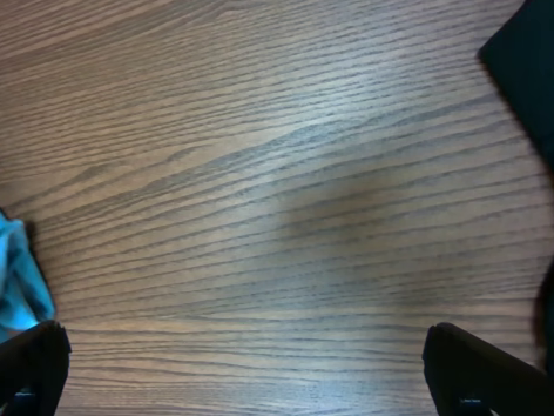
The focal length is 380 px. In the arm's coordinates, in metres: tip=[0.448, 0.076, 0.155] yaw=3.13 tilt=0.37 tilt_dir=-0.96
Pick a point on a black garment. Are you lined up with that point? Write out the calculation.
Black garment: pixel (552, 56)
Going straight down, the gripper lands at: (300, 225)
Gap right in the picture ≈ 0.129 m
Gap up in the picture ≈ 0.099 m
Picture right, in the arm's axes = (cos(yaw), sin(yaw)) = (cos(3.13), sin(3.13)) = (-1.000, 0.012)
Picture up, in the arm's axes = (-sin(yaw), cos(yaw)) = (-0.012, -1.000)
Move = gap right × picture right + gap up × picture up = 0.129 × (-1.000, 0.012) + 0.099 × (-0.012, -1.000) = (-0.130, -0.097) m
Target = tip + move = (0.448, 0.076) + (-0.130, -0.097) = (0.318, -0.021) m
Distance to move = √((-0.130)² + (-0.097)²) = 0.162 m
Lined up (within 0.02 m)? 0.162 ≥ 0.02, so no
